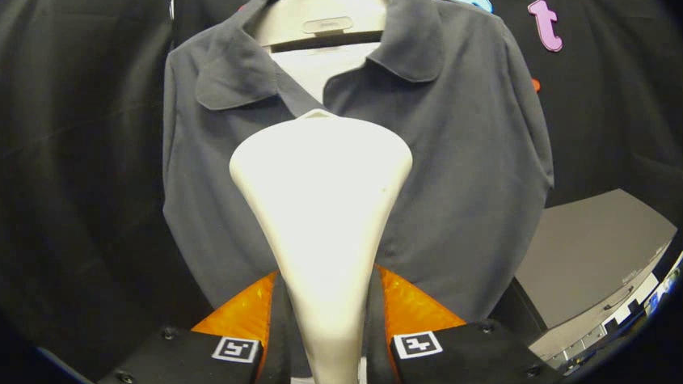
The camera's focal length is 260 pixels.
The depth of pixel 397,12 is 19 cm.
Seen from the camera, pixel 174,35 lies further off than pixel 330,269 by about 59 cm.
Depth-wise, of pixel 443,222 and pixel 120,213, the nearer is pixel 443,222.
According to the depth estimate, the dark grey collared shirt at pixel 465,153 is 25 cm from the camera.
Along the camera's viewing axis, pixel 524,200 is 25 cm out.
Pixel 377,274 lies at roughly 13 cm from the camera.
